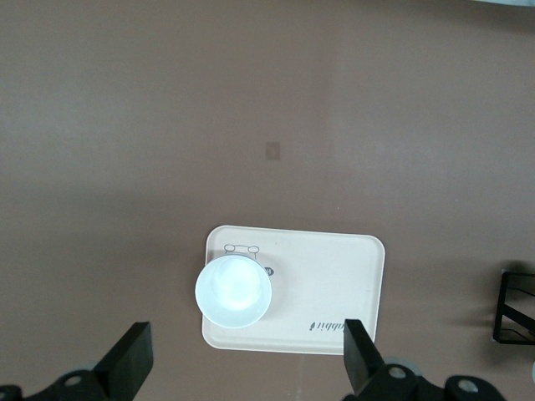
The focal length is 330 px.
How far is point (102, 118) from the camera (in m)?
0.53
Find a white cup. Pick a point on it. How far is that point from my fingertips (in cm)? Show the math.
Where the fingertips would meet: pixel (249, 326), depth: about 16.4 cm
White cup: pixel (232, 287), depth: about 54.6 cm
Ahead = object depth - fingertip depth = 54.6 - 16.4 = 38.2 cm
Right of the fingertips: about -5.3 cm
Down from the fingertips: about 7.9 cm
Straight-line distance = sqrt(ahead^2 + right^2 + down^2) = sqrt(38.2^2 + (-5.3)^2 + 7.9^2) = 39.4 cm
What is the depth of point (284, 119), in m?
0.54
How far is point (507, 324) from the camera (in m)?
0.58
